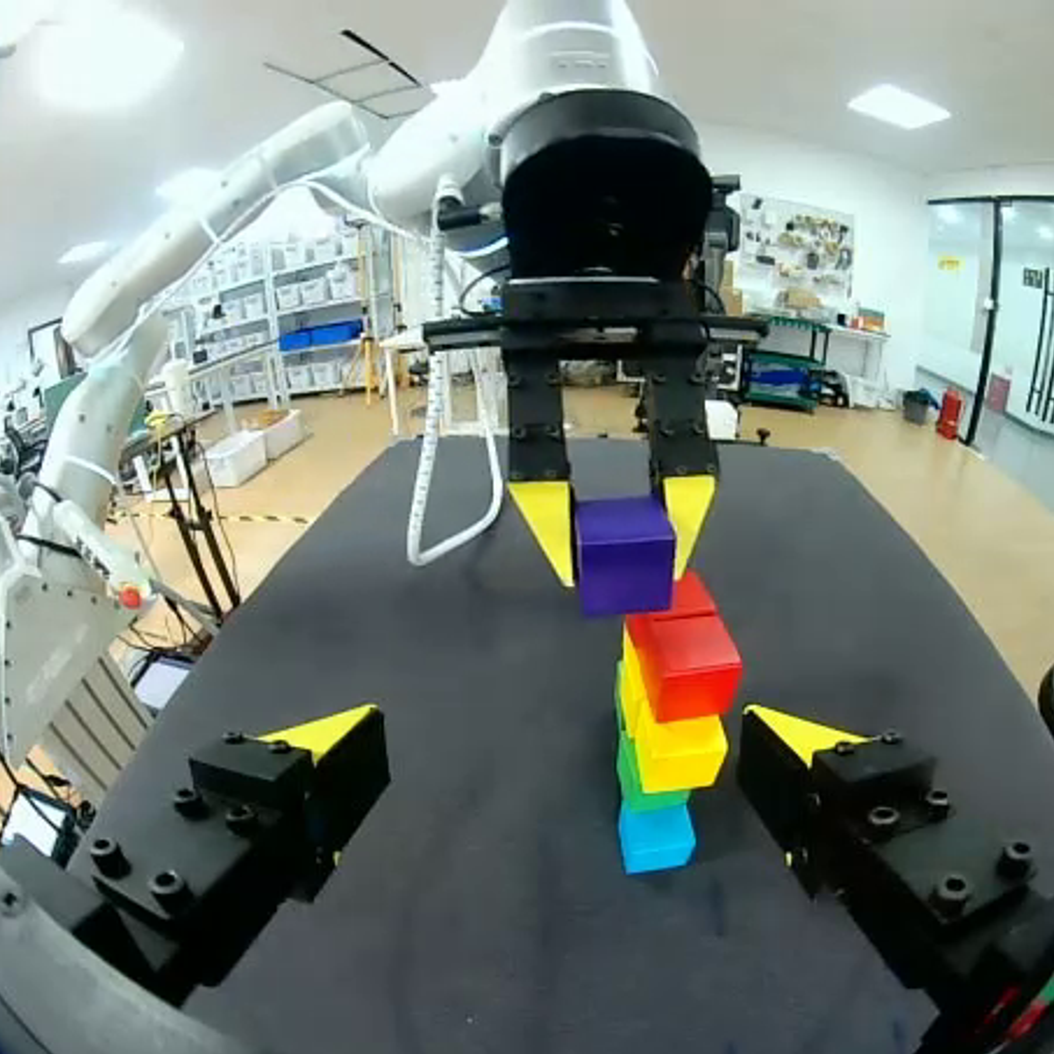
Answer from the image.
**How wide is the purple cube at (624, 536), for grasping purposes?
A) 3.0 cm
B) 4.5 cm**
A

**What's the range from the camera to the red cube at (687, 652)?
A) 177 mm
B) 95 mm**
A

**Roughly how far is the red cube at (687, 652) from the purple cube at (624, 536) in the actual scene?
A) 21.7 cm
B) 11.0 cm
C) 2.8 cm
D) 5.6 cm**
D

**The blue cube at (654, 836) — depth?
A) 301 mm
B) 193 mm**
B

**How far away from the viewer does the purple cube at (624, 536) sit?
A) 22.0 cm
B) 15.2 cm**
B

